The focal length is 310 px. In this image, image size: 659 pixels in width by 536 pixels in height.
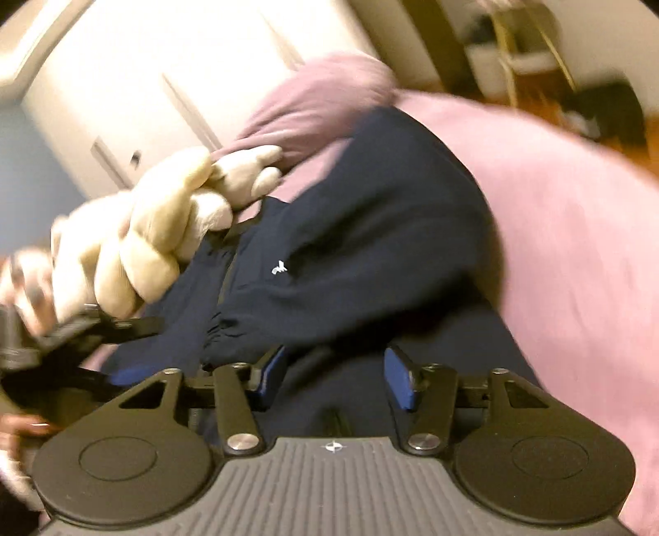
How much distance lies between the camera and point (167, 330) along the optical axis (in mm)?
425

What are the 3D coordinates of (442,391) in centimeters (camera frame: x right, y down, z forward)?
(2.9, 3.1, 7.6)

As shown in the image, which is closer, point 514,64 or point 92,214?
point 92,214

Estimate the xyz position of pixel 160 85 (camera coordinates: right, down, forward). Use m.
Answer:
(-1.215, -1.354, 1.579)

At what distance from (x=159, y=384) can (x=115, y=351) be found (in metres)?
0.535

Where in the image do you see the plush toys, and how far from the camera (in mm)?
(164, 222), 550 mm

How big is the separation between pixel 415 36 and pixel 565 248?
3.802 metres

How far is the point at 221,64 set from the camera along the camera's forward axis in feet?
5.180

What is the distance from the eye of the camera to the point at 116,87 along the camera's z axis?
1.491 m

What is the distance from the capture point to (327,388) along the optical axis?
0.180 m

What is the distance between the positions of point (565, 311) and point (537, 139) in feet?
0.900

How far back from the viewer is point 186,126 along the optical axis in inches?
70.85

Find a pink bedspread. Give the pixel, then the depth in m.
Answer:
[577,256], 0.171 m

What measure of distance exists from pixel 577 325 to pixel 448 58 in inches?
136.79

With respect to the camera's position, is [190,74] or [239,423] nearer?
[239,423]

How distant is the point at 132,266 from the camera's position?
589mm

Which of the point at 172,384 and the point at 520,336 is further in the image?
the point at 520,336

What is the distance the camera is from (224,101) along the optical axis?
174.1 cm

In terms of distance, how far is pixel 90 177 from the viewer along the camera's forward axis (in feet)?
6.082
